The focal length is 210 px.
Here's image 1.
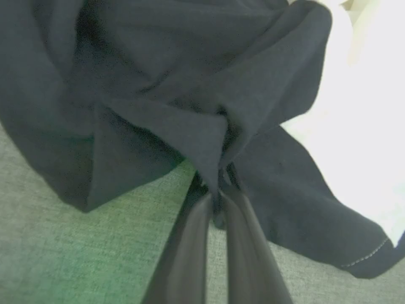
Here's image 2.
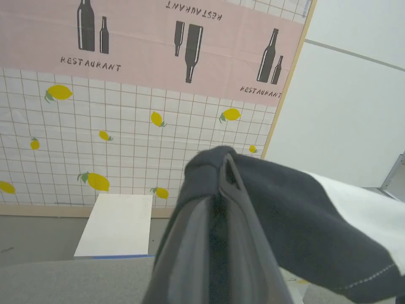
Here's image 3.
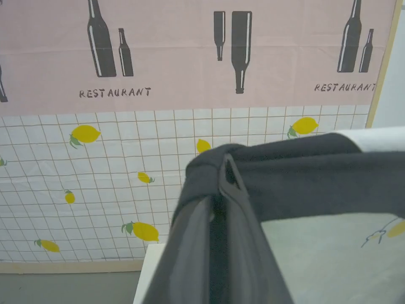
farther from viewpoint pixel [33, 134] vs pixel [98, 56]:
pixel [33, 134]
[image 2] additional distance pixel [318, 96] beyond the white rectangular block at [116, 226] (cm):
27.7
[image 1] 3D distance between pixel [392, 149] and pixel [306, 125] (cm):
9.1
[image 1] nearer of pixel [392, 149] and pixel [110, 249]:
pixel [110, 249]
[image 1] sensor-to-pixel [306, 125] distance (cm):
15.3
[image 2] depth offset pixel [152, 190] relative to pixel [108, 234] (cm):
18.9
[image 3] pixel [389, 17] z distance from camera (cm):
45.7
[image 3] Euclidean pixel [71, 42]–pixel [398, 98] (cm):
107.3
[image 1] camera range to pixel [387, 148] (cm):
17.1
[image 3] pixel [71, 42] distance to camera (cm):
45.8
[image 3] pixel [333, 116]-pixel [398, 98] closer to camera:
pixel [333, 116]
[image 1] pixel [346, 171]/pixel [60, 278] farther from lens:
pixel [346, 171]
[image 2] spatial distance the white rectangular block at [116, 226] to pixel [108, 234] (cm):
4.3
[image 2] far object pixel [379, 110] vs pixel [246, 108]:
pixel [379, 110]
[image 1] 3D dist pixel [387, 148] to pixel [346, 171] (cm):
5.3
